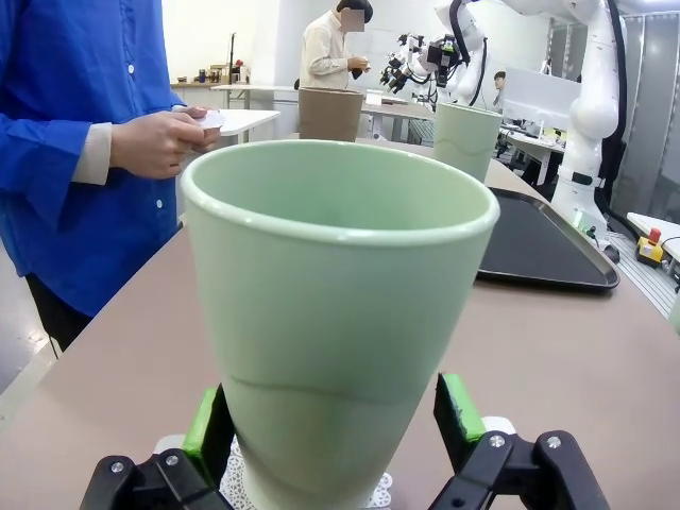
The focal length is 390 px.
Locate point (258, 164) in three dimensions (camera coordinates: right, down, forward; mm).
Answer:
(-27, -33, 127)

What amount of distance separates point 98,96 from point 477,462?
523mm

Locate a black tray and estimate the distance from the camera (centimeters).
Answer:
[536,250], 46.8 centimeters

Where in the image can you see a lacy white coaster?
[239, 483]

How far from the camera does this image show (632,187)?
3.116 metres

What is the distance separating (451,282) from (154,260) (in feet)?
1.151

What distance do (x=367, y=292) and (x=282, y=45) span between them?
4.247 m

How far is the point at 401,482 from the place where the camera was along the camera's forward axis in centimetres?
18.4

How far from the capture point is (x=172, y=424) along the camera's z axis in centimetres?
20.2

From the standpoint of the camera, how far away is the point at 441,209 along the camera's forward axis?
12.9cm

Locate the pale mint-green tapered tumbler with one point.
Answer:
(340, 296)

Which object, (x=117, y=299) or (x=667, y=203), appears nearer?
(x=117, y=299)

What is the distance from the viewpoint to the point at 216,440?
4.33 inches

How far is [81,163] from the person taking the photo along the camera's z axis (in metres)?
0.376

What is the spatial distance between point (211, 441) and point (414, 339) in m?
0.071

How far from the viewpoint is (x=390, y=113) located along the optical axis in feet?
7.131

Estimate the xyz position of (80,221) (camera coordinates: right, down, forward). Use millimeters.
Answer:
(-339, -51, 427)

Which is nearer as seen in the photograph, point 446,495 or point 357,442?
point 446,495

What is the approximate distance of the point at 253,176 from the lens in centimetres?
12.6

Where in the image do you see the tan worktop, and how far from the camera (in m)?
[596,361], 0.279 m

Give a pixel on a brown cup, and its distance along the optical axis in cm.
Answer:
(330, 114), 45.5 cm

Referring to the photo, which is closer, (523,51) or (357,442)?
(357,442)
